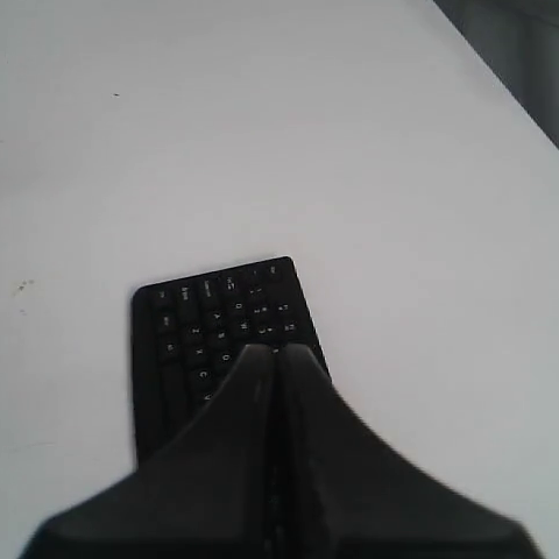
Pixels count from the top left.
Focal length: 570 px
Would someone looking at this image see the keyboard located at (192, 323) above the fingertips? yes
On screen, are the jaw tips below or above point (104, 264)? below
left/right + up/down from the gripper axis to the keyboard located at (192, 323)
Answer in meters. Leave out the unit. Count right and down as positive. (-0.059, 0.137)
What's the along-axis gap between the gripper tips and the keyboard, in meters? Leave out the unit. 0.312
